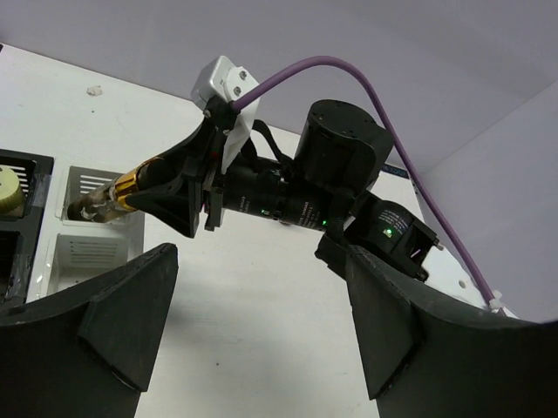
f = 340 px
**what depth is the spot at pixel (512, 159) at
A. 1276 mm
B. 806 mm**
B

**The spot at pixel (512, 159) and the spot at pixel (386, 399): distance?
A. 293 mm
B. 517 mm
C. 910 mm
D. 167 mm**
C

**The spot at pixel (108, 225) or the spot at pixel (409, 351), farther from camera?
A. the spot at pixel (409, 351)
B. the spot at pixel (108, 225)**
B

**Could you estimate how far the spot at pixel (111, 294) is from the camera?
A. 90 mm
B. 60 mm**
A

**Which of the spot at pixel (386, 399) and the spot at pixel (554, 306) is the camera farther from?
A. the spot at pixel (554, 306)
B. the spot at pixel (386, 399)**
A

**The spot at pixel (409, 351) is how far from the spot at pixel (554, 306)?
A. 1300 mm
B. 823 mm
C. 3244 mm
D. 2054 mm**
B

